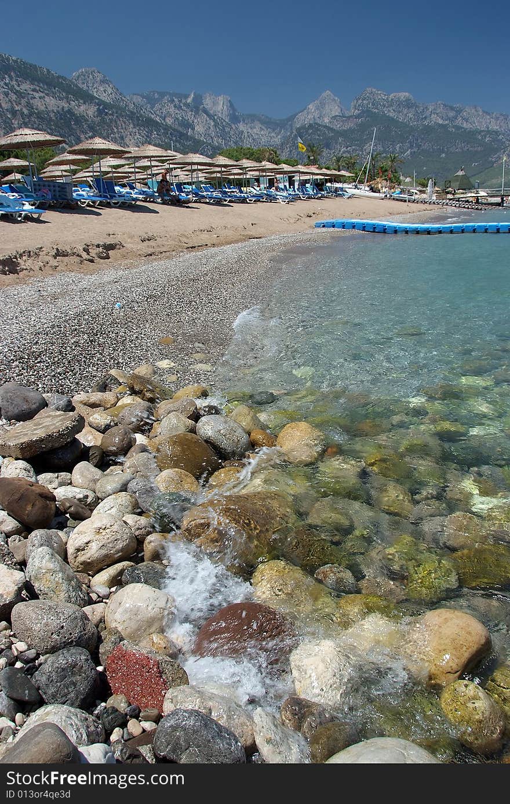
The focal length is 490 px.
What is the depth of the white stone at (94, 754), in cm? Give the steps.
Opposite edges: (79, 753), (113, 754)
Physical size: about 17.9 cm
Size in the image = sqrt((113 - 79)^2 + (754 - 753)^2) = 34 px
Depth = focal length * physical size / size in the image = 490 * 17.9 / 34 = 258.0 cm
